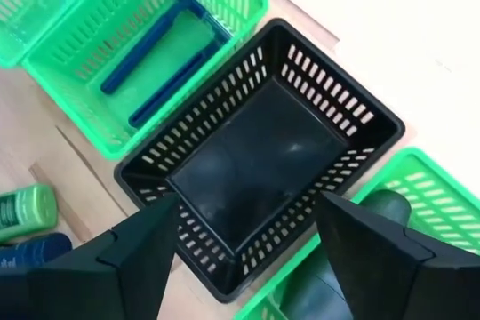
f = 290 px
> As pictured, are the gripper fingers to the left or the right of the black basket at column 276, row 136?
left
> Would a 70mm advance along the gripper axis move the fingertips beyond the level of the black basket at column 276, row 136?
no
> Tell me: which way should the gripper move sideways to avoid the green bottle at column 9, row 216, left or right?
right
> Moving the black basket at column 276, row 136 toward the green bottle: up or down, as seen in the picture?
down
